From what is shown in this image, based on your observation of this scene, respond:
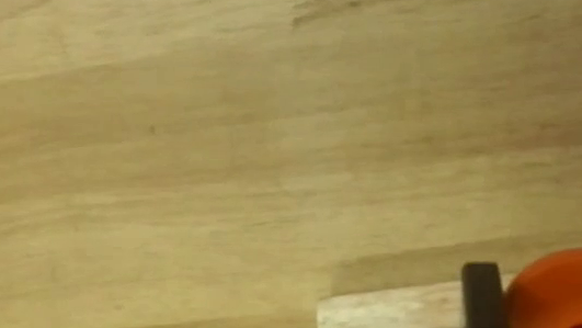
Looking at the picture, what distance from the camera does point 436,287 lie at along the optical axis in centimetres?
20.9

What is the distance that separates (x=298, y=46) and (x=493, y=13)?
0.055 m

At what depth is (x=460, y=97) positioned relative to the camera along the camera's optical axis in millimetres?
211

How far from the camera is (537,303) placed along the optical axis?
0.505ft

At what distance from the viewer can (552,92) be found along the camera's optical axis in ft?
0.663

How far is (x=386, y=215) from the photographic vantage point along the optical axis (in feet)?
0.709

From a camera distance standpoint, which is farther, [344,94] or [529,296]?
[344,94]

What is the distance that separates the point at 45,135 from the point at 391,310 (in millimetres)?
117

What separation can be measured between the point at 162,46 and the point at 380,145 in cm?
7.1

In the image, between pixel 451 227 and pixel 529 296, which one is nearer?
pixel 529 296

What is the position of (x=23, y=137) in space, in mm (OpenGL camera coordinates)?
(-77, 7, -259)

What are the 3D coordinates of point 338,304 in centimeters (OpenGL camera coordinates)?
(1.3, -3.8, -21.8)

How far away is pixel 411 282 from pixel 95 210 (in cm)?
9.6

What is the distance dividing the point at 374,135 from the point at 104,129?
8.1cm

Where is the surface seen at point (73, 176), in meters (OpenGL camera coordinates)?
(-0.062, -0.004, -0.252)

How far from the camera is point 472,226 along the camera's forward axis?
0.207m

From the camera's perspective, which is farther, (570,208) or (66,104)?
(66,104)

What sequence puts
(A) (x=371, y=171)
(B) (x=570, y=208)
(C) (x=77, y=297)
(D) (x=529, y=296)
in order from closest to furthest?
(D) (x=529, y=296) < (B) (x=570, y=208) < (A) (x=371, y=171) < (C) (x=77, y=297)

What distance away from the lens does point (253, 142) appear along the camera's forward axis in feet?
0.760

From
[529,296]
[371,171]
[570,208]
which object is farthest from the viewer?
[371,171]

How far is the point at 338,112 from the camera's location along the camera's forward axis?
0.223m

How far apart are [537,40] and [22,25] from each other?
152mm

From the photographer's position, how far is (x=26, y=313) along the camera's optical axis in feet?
0.836
